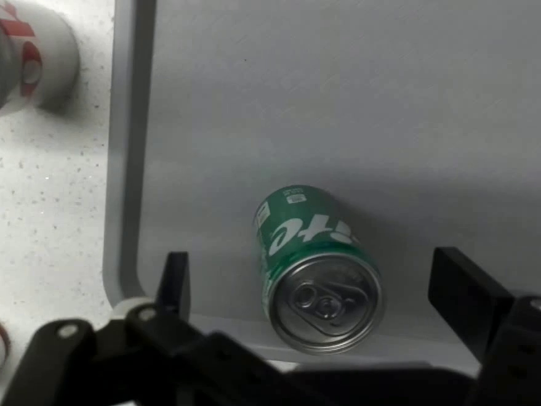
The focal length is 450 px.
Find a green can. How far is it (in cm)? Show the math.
Position in the image: (317, 268)
Edge pixels: (262, 274), (372, 262)
Span in pixels = sqrt((372 - 262)^2 + (274 - 262)^2) = 111 px
Physical span: about 5.0 cm
Distance from the camera = focal length * physical span / span in pixels = 450 * 5.0 / 111 = 20.3 cm
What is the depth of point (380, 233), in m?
0.305
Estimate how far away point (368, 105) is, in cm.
27.6
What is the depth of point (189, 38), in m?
0.263
